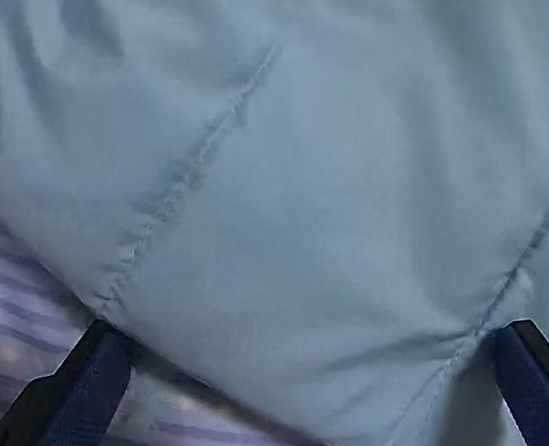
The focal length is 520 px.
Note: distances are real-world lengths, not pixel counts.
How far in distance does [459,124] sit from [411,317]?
0.041 metres

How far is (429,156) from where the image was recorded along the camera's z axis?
3.91 inches

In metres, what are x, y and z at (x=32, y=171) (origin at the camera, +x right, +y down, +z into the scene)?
(-0.049, -0.010, 0.096)

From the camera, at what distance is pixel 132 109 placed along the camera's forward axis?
94 millimetres

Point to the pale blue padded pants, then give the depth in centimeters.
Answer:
[369,89], 9.9 centimeters

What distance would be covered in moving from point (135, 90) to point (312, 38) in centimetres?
3.7

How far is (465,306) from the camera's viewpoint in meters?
0.102

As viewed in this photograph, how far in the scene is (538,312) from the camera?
10.4 cm

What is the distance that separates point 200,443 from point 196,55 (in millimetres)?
79

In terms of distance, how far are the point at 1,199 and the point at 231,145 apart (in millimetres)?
50

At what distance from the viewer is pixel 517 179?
0.099m

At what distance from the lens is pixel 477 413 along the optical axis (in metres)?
0.103

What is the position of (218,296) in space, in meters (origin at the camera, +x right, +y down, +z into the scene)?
(-0.011, 0.014, 0.097)

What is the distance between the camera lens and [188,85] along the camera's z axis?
0.095m

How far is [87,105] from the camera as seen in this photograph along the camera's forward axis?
0.312 feet
